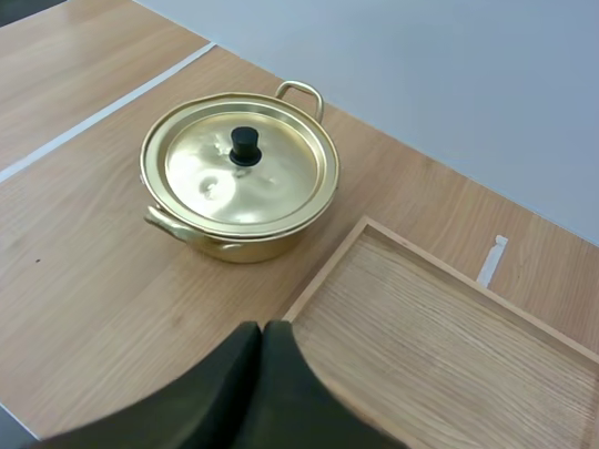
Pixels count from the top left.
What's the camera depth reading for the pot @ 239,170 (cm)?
The depth of the pot @ 239,170 is 36.1 centimeters.
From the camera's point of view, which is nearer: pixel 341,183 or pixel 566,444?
Comparing pixel 341,183 with pixel 566,444, the nearer to the camera is pixel 566,444.
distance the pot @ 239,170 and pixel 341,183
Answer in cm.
The pot @ 239,170 and pixel 341,183 are 14.4 centimeters apart.
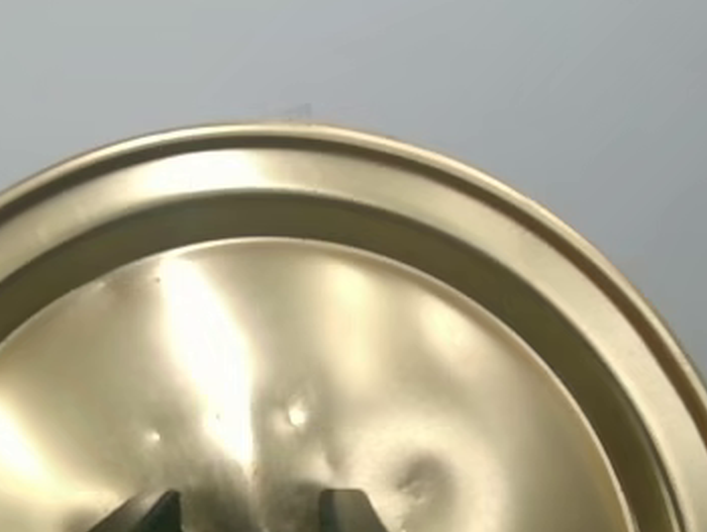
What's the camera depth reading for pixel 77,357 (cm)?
The depth of pixel 77,357 is 14.0 centimeters.
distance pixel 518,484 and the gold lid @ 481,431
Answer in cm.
Pixel 518,484 and the gold lid @ 481,431 are 1.1 centimeters apart.
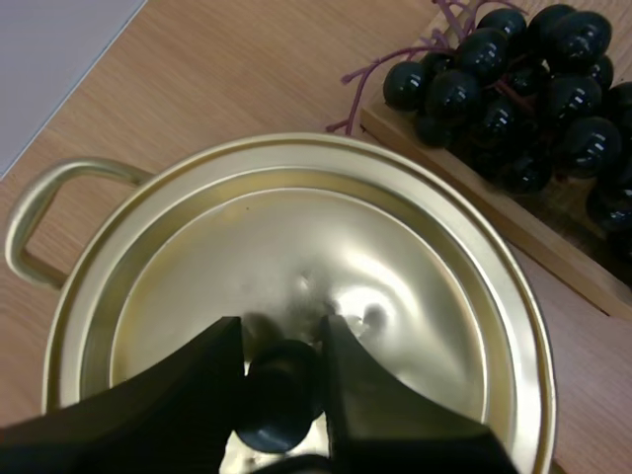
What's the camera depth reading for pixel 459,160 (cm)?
The depth of pixel 459,160 is 17.5 centimeters.
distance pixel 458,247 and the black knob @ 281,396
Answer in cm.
Pixel 458,247 and the black knob @ 281,396 are 7.2 centimeters apart.
